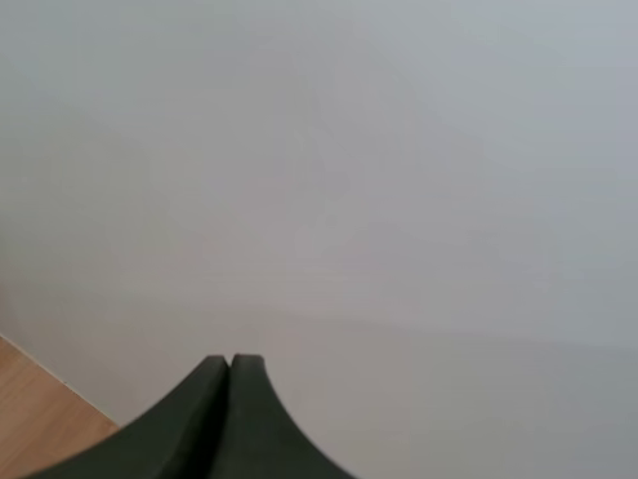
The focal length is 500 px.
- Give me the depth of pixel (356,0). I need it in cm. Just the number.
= 29.7
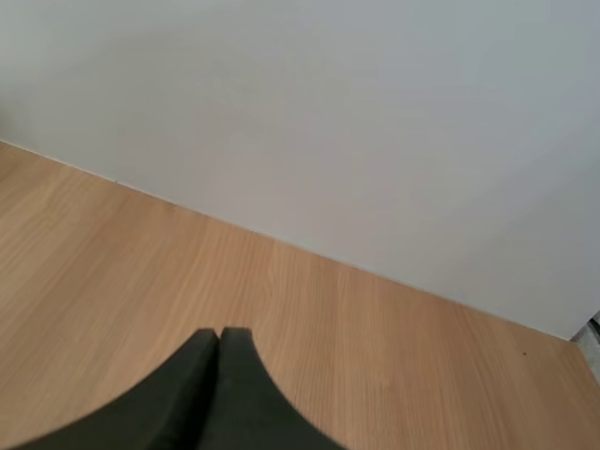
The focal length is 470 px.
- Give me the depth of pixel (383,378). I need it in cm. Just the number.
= 45.9
